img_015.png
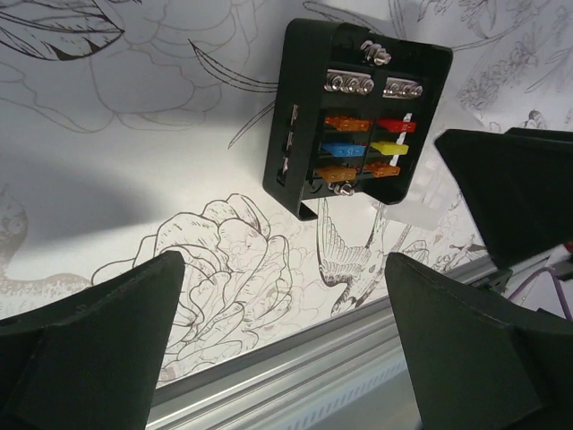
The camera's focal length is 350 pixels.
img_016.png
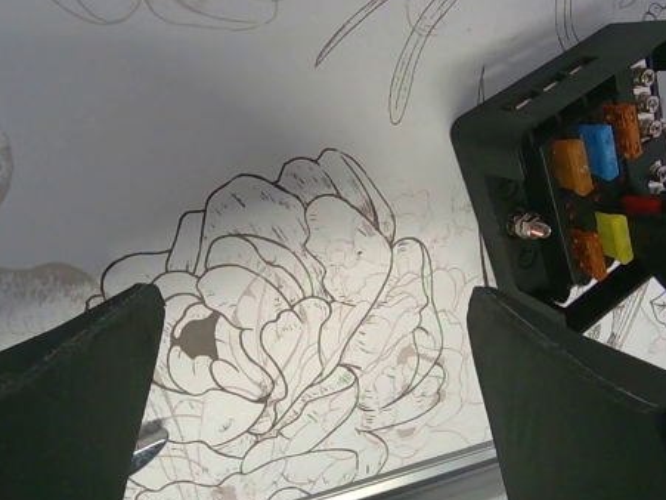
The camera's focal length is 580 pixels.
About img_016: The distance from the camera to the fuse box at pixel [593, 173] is 19.4 centimetres.
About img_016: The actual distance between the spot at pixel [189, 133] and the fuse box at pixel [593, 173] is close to 13.2 centimetres.
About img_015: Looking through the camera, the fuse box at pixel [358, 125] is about 16.9 centimetres away.
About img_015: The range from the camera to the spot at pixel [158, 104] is 14.1 centimetres.
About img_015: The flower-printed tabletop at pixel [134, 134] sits 14.1 centimetres from the camera.
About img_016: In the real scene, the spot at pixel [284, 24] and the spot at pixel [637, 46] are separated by 12.2 centimetres, point to point.
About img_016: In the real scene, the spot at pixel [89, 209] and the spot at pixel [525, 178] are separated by 12.7 centimetres, point to point.
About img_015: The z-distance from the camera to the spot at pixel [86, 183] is 13.9 centimetres.
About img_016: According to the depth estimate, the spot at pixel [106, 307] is 12.5 centimetres from the camera.
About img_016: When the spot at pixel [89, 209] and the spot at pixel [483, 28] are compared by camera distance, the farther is the spot at pixel [483, 28].
